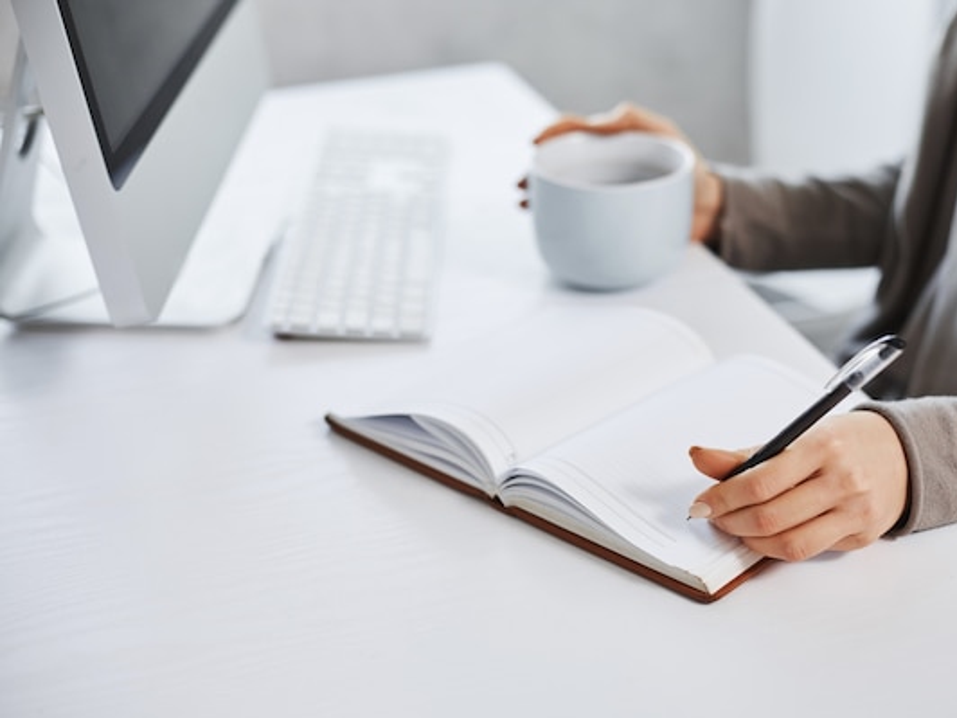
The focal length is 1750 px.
1 inch of clearance, enough for the black pen at [831, 398]?
yes

If you stretched a string from the black pen at [831, 398] straight to the white keyboard at [364, 240], how long would it be? Measure in inches. No need to be exact. Don't use digits.
eighteen inches

depth from camera for the brown notebook cover at [545, 526]
Measure in inches. No need to be exact. Don't use digits.
thirty-nine inches

Between the white keyboard at [364, 240] and the open notebook at [594, 434], which is at greater depth?
the white keyboard

